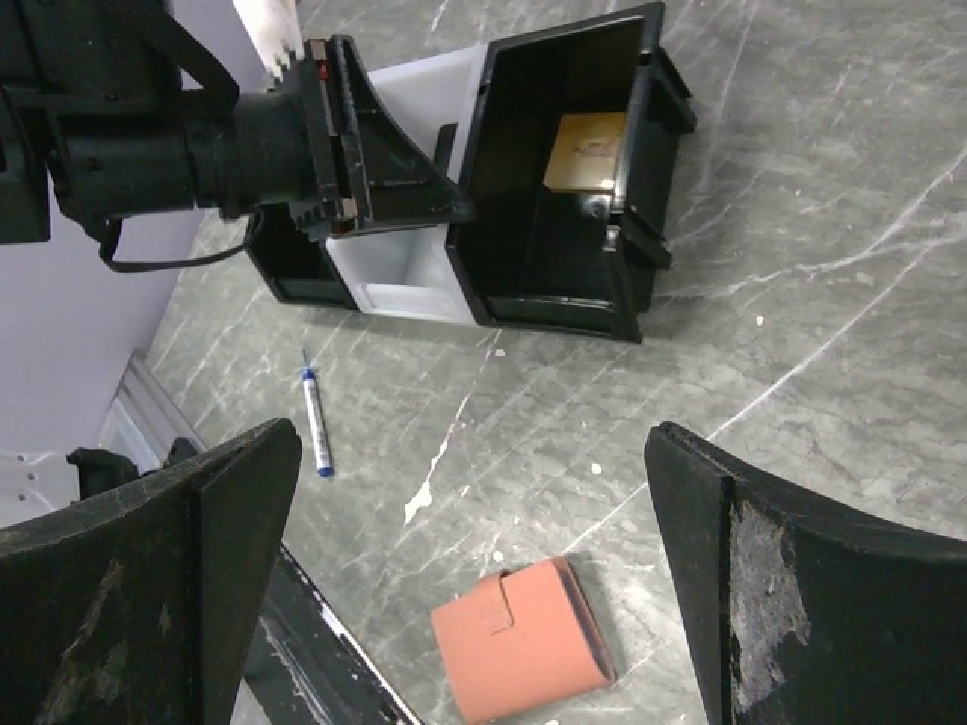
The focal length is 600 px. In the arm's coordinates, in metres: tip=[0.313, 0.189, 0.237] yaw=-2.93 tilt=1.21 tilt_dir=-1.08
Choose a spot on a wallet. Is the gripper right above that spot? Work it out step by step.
Wallet: pixel (522, 642)
Where the gripper would land: (732, 467)
Error right in the picture ≈ -0.123 m
Error up in the picture ≈ -0.102 m
Picture right, in the arm's axes = (cos(yaw), sin(yaw)) = (cos(-2.93), sin(-2.93)) = (-0.978, -0.210)
Picture up, in the arm's axes = (-sin(yaw), cos(yaw)) = (0.210, -0.978)
Move = error right × picture right + error up × picture up = -0.123 × (-0.978, -0.210) + (-0.102) × (0.210, -0.978) = (0.099, 0.126) m
Goal = tip + move = (0.313, 0.189) + (0.099, 0.126) = (0.412, 0.315) m
Length of the move = √(0.099² + 0.126²) = 0.160 m
Lined up (within 0.02 m)? 0.160 ≥ 0.02, so no
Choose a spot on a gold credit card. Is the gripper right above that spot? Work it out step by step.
Gold credit card: pixel (582, 165)
Where the gripper would land: (732, 467)
Error right in the picture ≈ -0.077 m
Error up in the picture ≈ 0.204 m
Picture right, in the arm's axes = (cos(yaw), sin(yaw)) = (cos(-2.93), sin(-2.93)) = (-0.978, -0.210)
Picture up, in the arm's axes = (-sin(yaw), cos(yaw)) = (0.210, -0.978)
Move = error right × picture right + error up × picture up = -0.077 × (-0.978, -0.210) + 0.204 × (0.210, -0.978) = (0.118, -0.183) m
Goal = tip + move = (0.313, 0.189) + (0.118, -0.183) = (0.431, 0.006) m
Length of the move = √(0.118² + (-0.183)²) = 0.218 m
Lined up (within 0.02 m)? 0.218 ≥ 0.02, so no
